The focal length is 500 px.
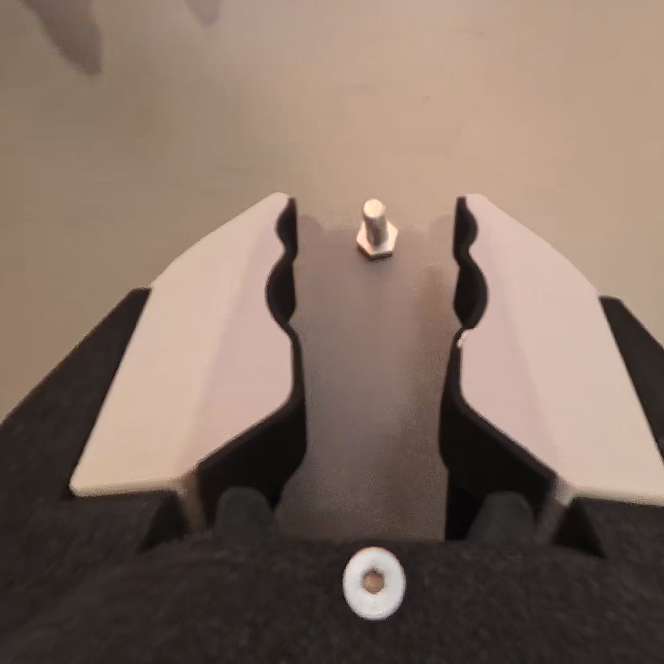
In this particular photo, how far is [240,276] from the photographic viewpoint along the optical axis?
0.097m

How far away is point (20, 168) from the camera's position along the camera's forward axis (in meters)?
0.209

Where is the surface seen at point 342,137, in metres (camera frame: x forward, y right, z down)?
(0.189, 0.005, -0.079)

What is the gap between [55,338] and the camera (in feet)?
0.640

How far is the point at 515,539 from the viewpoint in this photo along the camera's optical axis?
6.0 centimetres

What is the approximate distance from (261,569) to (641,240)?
0.558 ft

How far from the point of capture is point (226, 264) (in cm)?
10.0

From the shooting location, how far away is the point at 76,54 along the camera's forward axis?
21.5cm

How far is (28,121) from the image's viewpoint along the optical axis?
212mm

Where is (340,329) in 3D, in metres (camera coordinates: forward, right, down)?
(0.179, 0.004, -0.003)

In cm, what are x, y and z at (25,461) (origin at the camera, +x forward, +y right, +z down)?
(7.1, -3.8, 1.5)

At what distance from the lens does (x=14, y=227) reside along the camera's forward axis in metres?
0.205

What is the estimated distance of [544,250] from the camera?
0.099 m
